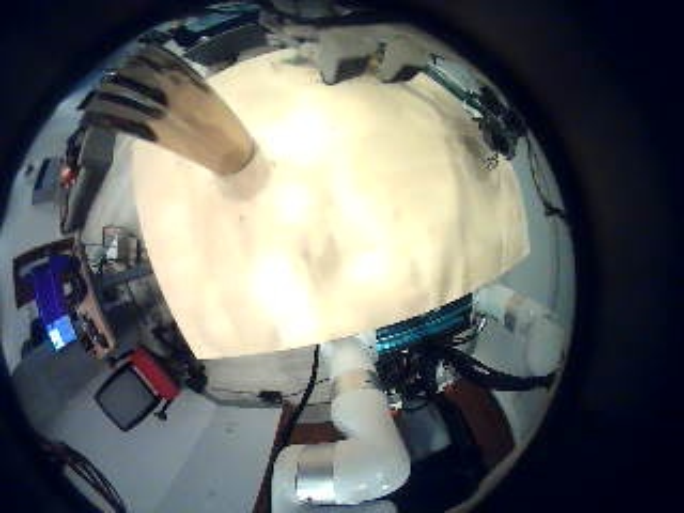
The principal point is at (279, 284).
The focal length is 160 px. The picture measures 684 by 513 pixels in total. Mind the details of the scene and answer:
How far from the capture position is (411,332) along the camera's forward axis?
334 mm

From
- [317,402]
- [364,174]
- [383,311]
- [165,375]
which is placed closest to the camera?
[364,174]

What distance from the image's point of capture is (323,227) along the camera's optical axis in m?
0.266

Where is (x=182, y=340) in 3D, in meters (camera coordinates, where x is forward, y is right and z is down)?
(1.408, -1.010, 0.575)

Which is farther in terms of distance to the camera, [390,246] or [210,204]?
[210,204]

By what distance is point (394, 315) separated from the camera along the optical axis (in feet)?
0.929

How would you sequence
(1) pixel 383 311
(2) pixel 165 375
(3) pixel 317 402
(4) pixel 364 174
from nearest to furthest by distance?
(4) pixel 364 174, (1) pixel 383 311, (2) pixel 165 375, (3) pixel 317 402

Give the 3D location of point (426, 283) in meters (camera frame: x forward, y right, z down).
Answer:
(0.251, 0.289, -0.002)

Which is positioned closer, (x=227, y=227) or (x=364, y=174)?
(x=364, y=174)

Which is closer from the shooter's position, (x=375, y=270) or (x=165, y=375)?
(x=375, y=270)

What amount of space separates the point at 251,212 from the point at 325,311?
0.239m

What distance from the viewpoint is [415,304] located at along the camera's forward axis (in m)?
0.267

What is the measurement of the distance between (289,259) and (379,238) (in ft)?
0.552

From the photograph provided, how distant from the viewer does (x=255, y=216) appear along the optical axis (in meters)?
0.282

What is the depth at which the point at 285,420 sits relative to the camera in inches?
50.20

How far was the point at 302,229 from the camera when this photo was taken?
0.899 ft

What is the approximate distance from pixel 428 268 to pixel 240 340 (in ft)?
1.461

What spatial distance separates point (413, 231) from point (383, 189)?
0.096 meters

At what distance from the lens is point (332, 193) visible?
0.246 meters

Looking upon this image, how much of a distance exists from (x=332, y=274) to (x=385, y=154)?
0.825 feet

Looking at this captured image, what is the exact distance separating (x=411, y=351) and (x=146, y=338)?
2502mm

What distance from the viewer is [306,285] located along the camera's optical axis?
11.88 inches

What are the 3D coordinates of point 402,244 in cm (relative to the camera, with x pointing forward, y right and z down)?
(24.5, 22.1, -7.3)
